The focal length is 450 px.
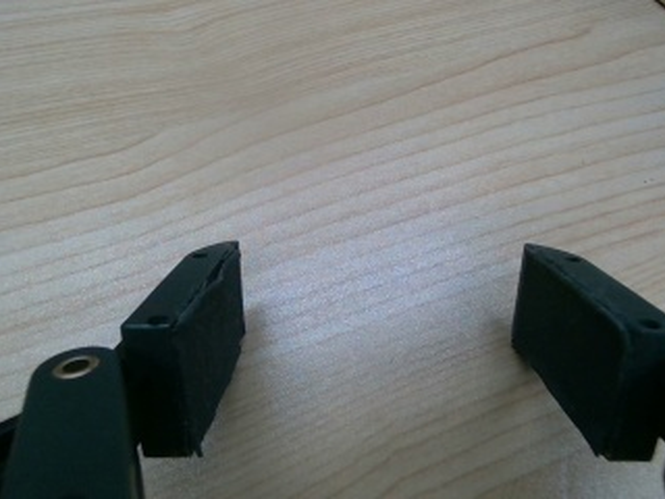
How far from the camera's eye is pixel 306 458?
0.094 metres

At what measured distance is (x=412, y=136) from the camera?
0.138 m

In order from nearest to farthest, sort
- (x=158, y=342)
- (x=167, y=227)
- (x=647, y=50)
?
(x=158, y=342) → (x=167, y=227) → (x=647, y=50)

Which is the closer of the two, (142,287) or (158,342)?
(158,342)

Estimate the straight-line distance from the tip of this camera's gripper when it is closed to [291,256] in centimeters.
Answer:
2.2

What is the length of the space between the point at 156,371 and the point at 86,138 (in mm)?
104

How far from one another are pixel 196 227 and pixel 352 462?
0.232 feet

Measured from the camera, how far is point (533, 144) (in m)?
0.137

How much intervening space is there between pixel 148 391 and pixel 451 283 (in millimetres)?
76

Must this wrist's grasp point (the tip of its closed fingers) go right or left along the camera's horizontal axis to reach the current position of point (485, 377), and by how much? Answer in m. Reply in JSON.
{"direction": "right", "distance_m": 0.024}

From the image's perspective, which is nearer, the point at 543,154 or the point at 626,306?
the point at 626,306

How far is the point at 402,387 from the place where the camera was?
10.1 cm

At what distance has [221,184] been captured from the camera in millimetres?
129

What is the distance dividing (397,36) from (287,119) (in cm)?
5.6

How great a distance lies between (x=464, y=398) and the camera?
0.326 feet

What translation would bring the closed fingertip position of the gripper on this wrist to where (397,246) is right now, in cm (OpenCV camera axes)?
(0.7, -0.8, 0.6)

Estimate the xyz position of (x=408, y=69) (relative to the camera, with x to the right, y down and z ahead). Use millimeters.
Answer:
(26, -61, 153)

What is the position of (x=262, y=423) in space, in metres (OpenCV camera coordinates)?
(-0.015, 0.037, 0.097)

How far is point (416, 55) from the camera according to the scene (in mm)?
157

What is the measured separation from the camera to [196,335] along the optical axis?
6.8cm

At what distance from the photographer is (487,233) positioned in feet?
0.396

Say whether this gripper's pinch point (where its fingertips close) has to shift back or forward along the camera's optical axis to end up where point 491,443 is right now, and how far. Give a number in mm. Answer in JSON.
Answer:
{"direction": "back", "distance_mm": 19}

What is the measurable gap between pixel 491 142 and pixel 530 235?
0.111 feet

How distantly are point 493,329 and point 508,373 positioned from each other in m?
0.011

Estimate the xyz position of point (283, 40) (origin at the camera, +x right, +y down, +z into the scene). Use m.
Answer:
(-0.017, -0.075, 0.161)

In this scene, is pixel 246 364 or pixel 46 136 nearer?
pixel 246 364

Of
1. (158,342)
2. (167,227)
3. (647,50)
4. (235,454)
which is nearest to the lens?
(158,342)
